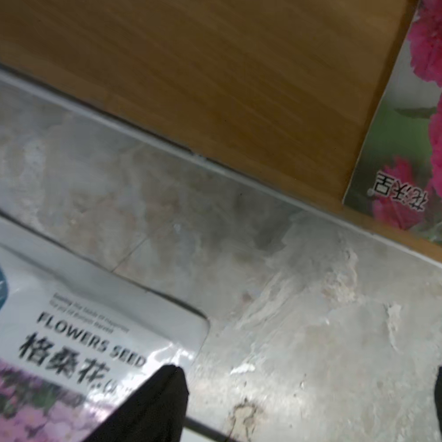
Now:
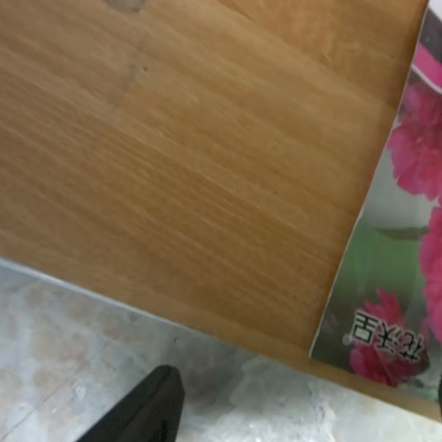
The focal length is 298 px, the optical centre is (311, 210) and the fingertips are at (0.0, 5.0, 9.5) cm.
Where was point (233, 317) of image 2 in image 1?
[286, 172]
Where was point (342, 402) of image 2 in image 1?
[363, 249]
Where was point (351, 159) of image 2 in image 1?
[376, 49]
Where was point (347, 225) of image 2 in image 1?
[372, 105]
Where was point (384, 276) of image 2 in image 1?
[400, 147]
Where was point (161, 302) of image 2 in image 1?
[234, 157]
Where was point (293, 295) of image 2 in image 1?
[330, 158]
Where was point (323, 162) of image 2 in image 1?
[354, 51]
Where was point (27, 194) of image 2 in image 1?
[134, 69]
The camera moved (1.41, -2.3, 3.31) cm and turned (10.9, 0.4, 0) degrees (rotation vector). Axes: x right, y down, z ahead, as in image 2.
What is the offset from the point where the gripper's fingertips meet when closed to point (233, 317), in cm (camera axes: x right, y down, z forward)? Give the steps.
Same point in image 1: (286, 172)
Lens distortion: small, but non-square pixels can throw off triangulation
Depth by eye ≈ 10.7 cm
Right of the camera ≈ -2.8 cm
Down from the camera ≈ 3.6 cm
From the fingertips = (right, down, depth) − fingertips = (-2.8, 3.6, 10.7) − (0.0, 5.0, 9.5) = (-2.8, -1.4, 1.2) cm
Would the fingertips close on that exact spot? no
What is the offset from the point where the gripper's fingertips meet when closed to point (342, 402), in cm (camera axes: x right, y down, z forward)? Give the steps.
Same point in image 1: (363, 249)
Lens distortion: small, but non-square pixels can throw off triangulation
Depth by eye ≈ 11.7 cm
Right of the camera ≈ 1.2 cm
Down from the camera ≈ 7.1 cm
From the fingertips = (right, down, depth) − fingertips = (1.2, 7.1, 11.7) − (0.0, 5.0, 9.5) = (1.2, 2.1, 2.2) cm
Would the fingertips close on that exact spot? no
